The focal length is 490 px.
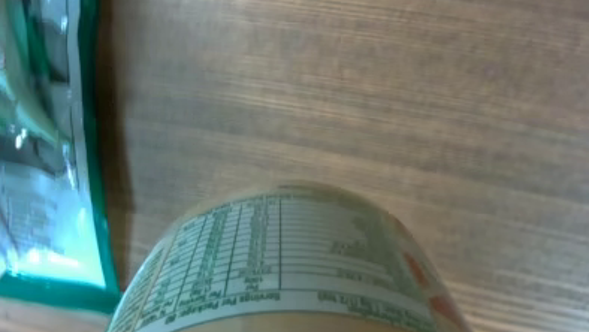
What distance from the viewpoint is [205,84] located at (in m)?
0.205

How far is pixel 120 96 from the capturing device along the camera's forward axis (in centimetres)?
21.5

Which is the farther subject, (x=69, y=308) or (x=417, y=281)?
(x=69, y=308)

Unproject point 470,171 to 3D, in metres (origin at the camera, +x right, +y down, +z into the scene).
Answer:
(0.069, 0.002, 0.192)

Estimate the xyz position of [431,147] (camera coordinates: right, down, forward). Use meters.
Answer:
(0.054, -0.007, 0.193)

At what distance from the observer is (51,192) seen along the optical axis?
0.226m

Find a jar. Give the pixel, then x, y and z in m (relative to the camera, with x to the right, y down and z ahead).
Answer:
(280, 302), at (-0.002, 0.018, 0.063)

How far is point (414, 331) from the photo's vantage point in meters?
0.064

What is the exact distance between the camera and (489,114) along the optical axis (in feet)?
0.603

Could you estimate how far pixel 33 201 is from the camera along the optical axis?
0.232m

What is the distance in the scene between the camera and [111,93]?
21.5cm

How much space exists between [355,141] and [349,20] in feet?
0.153

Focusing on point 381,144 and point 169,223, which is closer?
point 381,144

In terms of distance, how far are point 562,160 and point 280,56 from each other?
115 millimetres

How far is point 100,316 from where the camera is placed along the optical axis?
0.263 m

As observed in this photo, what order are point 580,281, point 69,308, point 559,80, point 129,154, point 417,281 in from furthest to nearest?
point 69,308 > point 129,154 > point 580,281 > point 559,80 > point 417,281

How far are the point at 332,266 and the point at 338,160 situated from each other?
0.133 metres

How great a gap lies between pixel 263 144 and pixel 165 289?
0.453 ft
